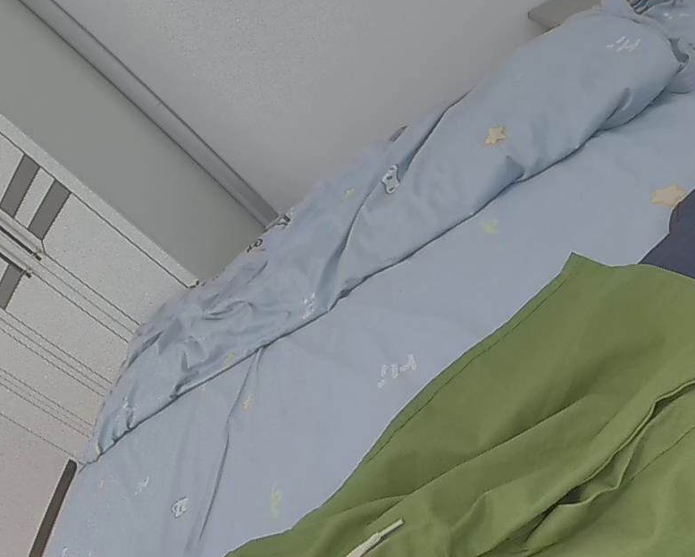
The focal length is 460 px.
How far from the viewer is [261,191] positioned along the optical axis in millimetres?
1842

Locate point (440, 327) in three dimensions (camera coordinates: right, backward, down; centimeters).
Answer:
(10.0, -49.5, 5.1)

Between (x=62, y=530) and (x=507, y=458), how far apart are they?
122.4 cm

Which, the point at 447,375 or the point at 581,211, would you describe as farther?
the point at 581,211

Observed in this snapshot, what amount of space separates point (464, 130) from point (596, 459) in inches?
22.41

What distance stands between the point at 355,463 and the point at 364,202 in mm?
446

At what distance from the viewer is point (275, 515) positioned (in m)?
0.46

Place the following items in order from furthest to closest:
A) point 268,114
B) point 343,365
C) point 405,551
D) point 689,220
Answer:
point 268,114 → point 343,365 → point 689,220 → point 405,551

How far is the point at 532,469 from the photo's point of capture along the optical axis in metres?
0.27

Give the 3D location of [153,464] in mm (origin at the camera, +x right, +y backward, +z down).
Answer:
(-380, -806, 331)

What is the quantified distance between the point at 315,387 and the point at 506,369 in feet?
0.91

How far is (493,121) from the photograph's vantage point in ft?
2.12

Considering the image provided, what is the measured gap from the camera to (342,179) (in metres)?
0.89

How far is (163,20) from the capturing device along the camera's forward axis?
150.4 cm

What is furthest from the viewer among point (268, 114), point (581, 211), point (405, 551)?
point (268, 114)

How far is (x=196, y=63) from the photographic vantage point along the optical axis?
5.186 ft

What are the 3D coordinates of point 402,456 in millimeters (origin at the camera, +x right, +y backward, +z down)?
(46, -377, 151)

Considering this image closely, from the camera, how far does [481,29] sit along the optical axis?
141.2cm

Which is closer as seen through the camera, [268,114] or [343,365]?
[343,365]

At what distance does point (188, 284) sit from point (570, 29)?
1225 mm

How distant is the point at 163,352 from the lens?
1.00 meters

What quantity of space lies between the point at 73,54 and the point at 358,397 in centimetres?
168.2

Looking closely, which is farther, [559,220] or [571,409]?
[559,220]
